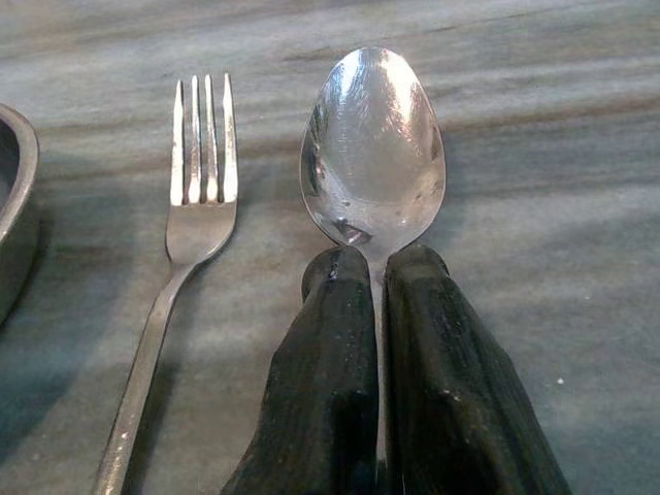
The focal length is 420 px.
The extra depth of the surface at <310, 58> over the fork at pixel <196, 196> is five centimetres.
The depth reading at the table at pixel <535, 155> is twelve centimetres.
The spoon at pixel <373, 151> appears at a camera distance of thirteen centimetres.
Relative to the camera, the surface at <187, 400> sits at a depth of nine centimetres.
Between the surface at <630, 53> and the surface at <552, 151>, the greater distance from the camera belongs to the surface at <630, 53>.
